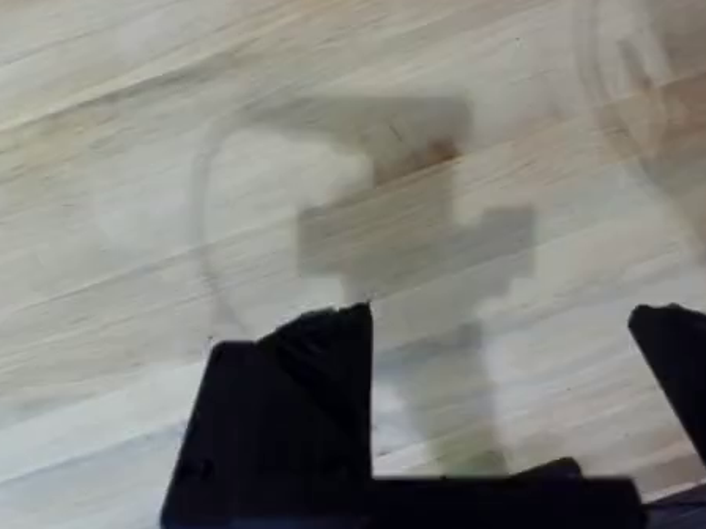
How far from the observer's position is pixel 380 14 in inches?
17.91

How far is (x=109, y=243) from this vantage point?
48.3cm

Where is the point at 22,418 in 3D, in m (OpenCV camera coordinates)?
(-0.287, 0.134, 0.506)

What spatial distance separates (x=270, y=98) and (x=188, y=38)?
0.252ft

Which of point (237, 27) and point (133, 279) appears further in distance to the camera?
point (133, 279)

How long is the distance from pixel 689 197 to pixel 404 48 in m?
0.270

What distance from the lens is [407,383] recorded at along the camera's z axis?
0.503 meters

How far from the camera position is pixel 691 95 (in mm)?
464

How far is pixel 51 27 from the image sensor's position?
45.7 centimetres

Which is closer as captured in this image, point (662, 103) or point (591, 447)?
point (662, 103)

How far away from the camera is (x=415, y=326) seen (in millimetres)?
495

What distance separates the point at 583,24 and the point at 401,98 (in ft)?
0.513

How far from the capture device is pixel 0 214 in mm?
479

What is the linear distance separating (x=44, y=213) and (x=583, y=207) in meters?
0.446

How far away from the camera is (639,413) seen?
0.507 meters

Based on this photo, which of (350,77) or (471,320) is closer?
(350,77)

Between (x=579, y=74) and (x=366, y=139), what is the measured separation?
180 mm

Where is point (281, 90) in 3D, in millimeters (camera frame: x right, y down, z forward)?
(-57, -139, 464)

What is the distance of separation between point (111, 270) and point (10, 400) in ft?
0.487

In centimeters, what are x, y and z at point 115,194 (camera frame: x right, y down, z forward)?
(-19.3, -5.7, 47.7)

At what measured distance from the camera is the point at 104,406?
0.505 m
